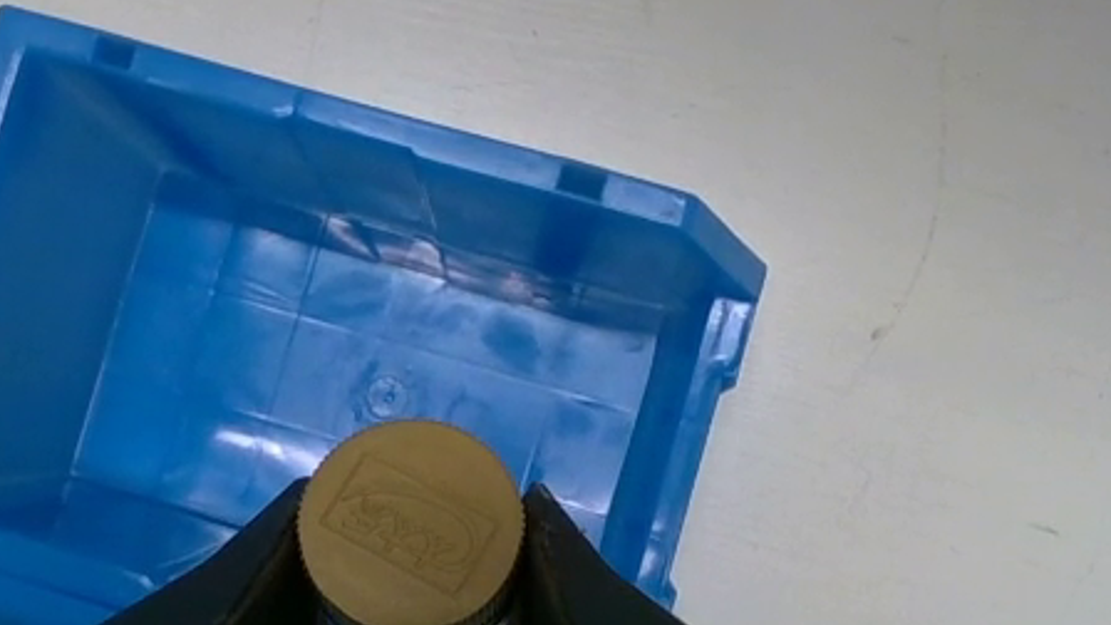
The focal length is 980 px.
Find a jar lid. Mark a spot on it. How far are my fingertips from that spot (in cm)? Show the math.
Where the fingertips would meet: pixel (420, 505), depth ≈ 14.9 cm
Jar lid: pixel (407, 519), depth ≈ 12.1 cm
Forward = object depth - fingertip depth = 12.1 - 14.9 = -2.8 cm
Right of the fingertips ≈ 0.0 cm
Down from the fingertips ≈ -0.1 cm
Straight-line distance = sqrt(forward^2 + right^2 + down^2) = sqrt((-2.8)^2 + 0.0^2 + (-0.1)^2) = 2.8 cm
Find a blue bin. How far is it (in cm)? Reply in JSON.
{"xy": [199, 269], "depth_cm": 37.5}
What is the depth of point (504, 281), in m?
0.371
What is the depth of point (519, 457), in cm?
36.8
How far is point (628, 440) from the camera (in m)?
0.368
